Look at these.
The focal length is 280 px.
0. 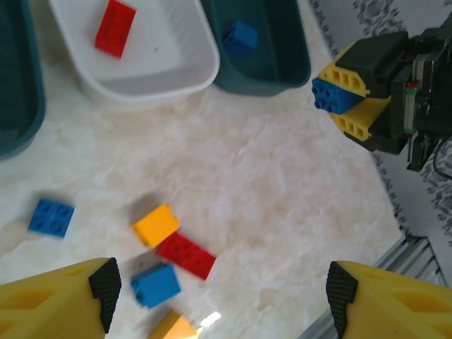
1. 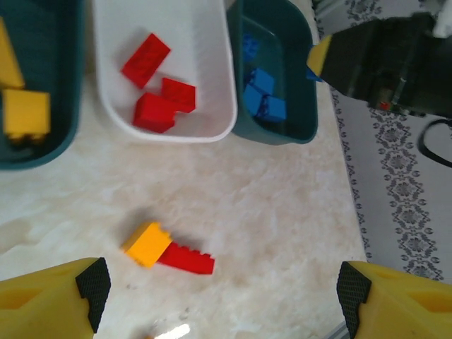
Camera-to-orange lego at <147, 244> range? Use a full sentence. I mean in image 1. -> By my estimate, the orange lego at <147, 244> is 293 mm from the camera.
